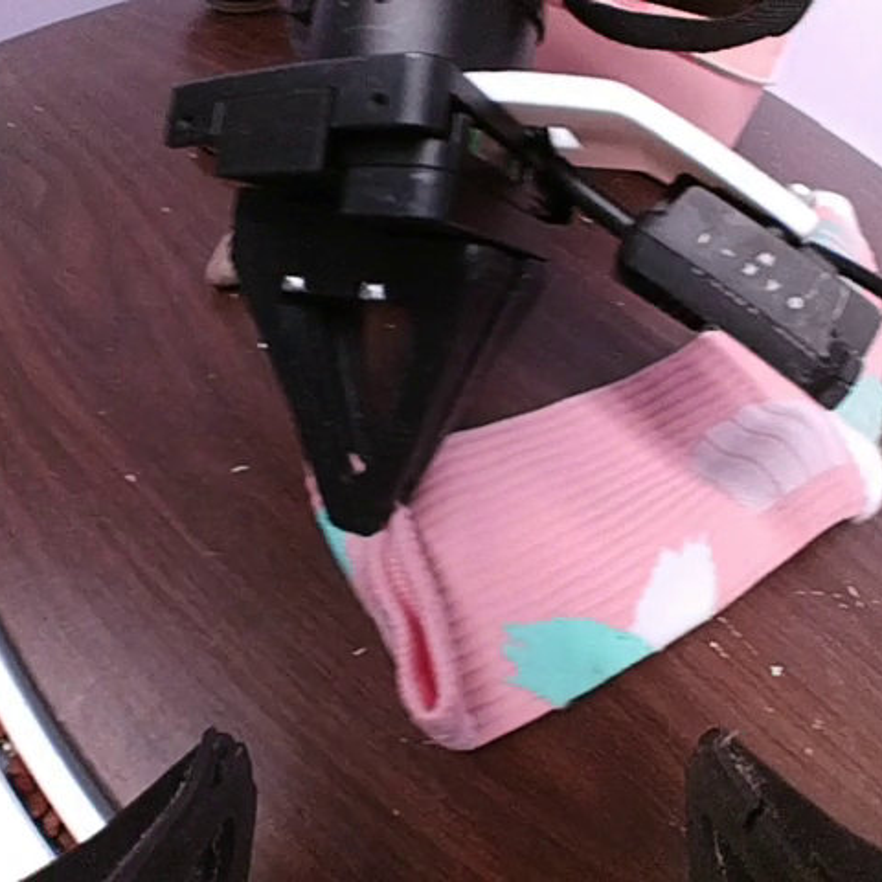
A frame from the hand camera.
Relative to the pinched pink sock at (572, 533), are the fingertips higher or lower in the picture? lower
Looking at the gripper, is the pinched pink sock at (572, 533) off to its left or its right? right
